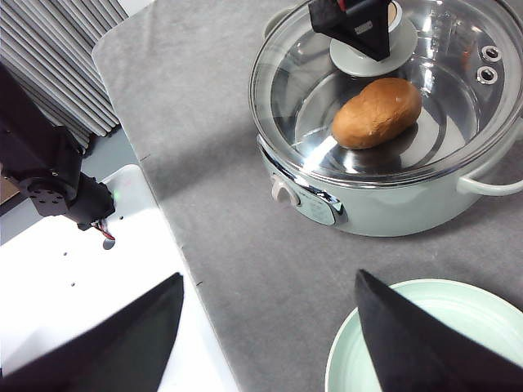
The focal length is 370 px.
(1) Can you estimate how wide the orange-brown potato actually is?
Solution: roughly 0.059 m
(2) Distance from the green plate at column 481, row 315 to the grey mat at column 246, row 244?
Solution: roughly 0.253 m
(3) If I'm looking through this camera, how far away is the steamer?
Solution: roughly 0.299 m
(4) How far is the grey mat from me, looking through this camera?
Solution: roughly 0.449 m
